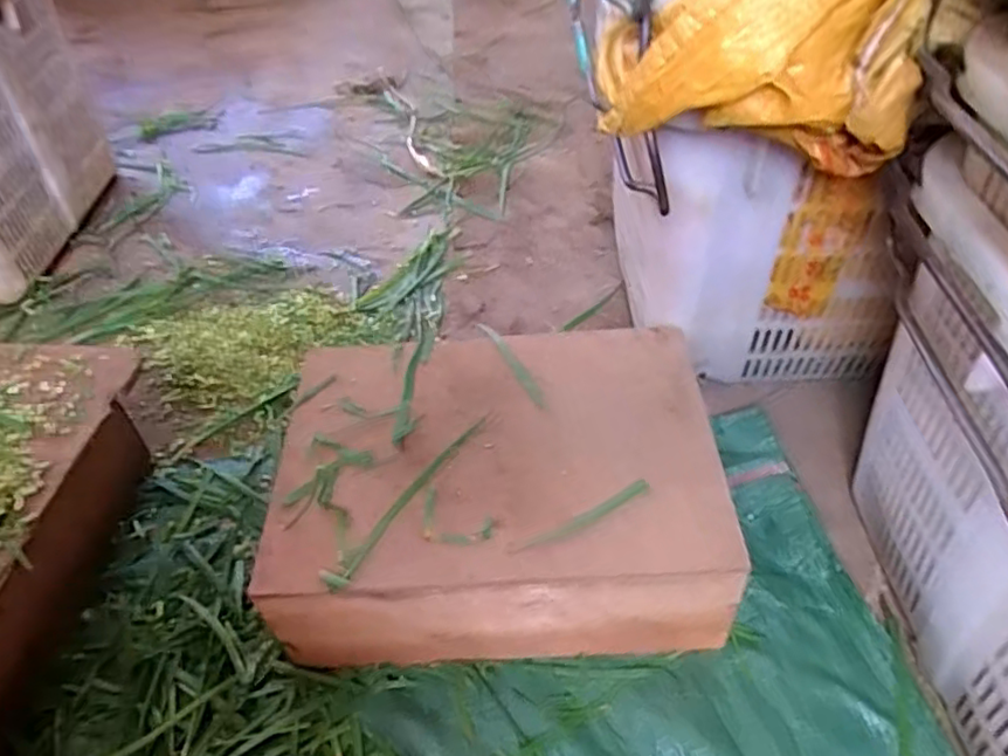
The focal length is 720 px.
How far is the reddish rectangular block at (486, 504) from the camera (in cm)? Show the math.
Opposite edges: (247, 587), (749, 562)
True size ≈ 45.6 cm
Apparent size = sqrt((749 - 247)^2 + (587 - 562)^2) = 503 px
Depth = focal length * true size / apparent size = 720 * 45.6 / 503 = 65.3 cm
